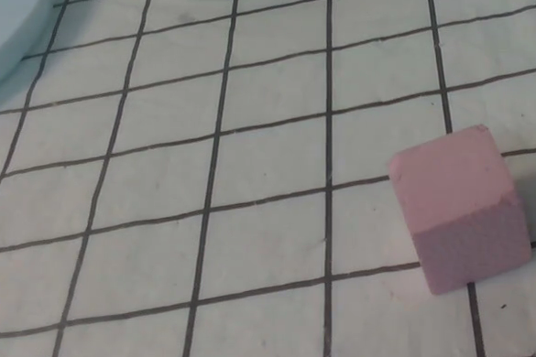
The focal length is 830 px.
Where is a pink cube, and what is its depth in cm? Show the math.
Pixel: (450, 174)
Edge pixels: (437, 139), (486, 277)
Size in the image = sqrt((486 - 437)**2 + (277 - 139)**2) = 146 px
Actual size ~ 4.7 cm
Depth = focal length * actual size / size in the image = 830 * 4.7 / 146 = 26.7 cm
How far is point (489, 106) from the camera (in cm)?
32.5
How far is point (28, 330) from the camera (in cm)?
29.9
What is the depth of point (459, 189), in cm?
25.5
